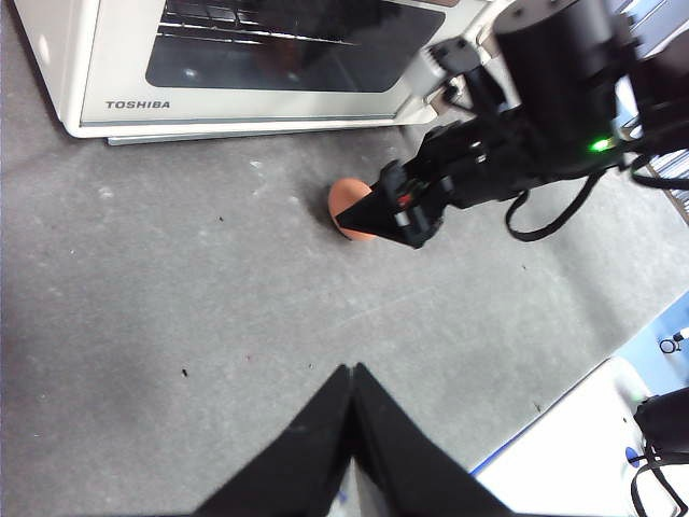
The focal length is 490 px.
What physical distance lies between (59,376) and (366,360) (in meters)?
0.206

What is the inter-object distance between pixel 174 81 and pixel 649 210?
31.06 inches

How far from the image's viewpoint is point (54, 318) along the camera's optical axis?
0.284m

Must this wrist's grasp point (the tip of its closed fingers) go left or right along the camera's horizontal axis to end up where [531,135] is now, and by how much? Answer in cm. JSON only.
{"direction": "right", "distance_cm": 11.2}

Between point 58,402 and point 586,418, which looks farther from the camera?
point 586,418

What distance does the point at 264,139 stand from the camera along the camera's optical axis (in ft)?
1.441

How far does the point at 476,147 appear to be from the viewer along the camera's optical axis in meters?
0.347

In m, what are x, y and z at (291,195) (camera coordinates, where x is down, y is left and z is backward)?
(-0.055, 0.053, -0.423)

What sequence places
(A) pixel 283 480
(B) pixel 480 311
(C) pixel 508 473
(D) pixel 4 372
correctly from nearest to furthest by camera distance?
1. (A) pixel 283 480
2. (D) pixel 4 372
3. (C) pixel 508 473
4. (B) pixel 480 311

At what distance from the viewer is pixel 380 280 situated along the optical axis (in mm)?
431

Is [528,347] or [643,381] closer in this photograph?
[528,347]

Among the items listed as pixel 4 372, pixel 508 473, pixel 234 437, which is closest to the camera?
pixel 4 372

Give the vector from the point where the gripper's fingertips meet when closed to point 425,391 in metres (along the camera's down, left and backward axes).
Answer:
(0.078, -0.058, -0.276)

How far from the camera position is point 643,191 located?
0.843 meters

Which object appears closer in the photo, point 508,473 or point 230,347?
point 230,347

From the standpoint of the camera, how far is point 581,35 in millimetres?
259

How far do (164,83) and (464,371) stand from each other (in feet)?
1.068

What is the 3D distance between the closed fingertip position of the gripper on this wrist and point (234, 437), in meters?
0.212

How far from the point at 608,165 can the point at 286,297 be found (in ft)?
0.770

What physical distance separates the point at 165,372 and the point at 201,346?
2.8 centimetres

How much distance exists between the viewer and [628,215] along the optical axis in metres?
0.763

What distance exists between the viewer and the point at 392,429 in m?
0.085

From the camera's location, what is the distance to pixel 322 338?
371 millimetres

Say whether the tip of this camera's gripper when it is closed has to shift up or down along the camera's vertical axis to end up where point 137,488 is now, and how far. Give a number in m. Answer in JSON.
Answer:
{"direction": "down", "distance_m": 0.094}

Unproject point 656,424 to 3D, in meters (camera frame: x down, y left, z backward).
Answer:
(0.170, -0.310, -0.502)

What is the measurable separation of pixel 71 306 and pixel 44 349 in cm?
2.9

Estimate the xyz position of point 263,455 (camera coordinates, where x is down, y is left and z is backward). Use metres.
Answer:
(0.032, 0.015, -0.081)
